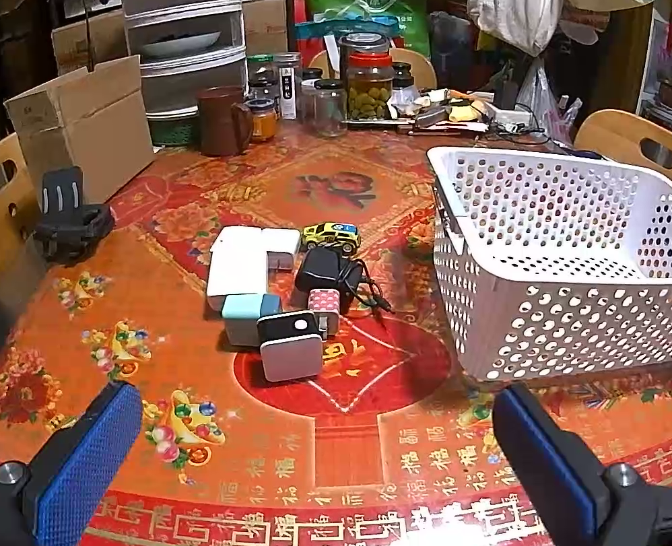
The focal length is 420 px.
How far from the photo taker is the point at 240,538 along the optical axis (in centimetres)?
22.0

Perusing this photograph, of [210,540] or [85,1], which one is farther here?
[85,1]

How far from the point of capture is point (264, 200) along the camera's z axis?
1.836ft

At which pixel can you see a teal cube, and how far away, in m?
(248, 314), 0.319 m

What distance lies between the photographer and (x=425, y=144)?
73.5 centimetres

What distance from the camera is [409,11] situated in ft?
3.603

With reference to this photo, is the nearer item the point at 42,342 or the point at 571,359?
the point at 571,359

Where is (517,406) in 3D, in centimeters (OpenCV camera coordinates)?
(4.7, 3.5, 9.7)

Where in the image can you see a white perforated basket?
[585, 270]

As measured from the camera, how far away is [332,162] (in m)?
0.658

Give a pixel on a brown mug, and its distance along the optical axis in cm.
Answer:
(221, 129), 66.1 cm

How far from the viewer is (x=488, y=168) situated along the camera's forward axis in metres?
0.384

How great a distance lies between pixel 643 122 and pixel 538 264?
2.115 feet

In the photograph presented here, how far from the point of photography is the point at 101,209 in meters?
0.504

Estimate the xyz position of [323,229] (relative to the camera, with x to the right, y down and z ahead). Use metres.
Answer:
(-0.014, -0.048, 0.456)

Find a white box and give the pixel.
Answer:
(236, 262)

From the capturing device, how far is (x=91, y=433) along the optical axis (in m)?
0.079

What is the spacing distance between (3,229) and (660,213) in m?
0.992

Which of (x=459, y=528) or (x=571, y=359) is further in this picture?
(x=571, y=359)

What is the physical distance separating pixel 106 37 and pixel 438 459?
4.200ft

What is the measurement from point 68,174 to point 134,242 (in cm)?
12.8

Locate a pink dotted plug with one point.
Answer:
(326, 306)

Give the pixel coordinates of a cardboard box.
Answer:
(83, 126)
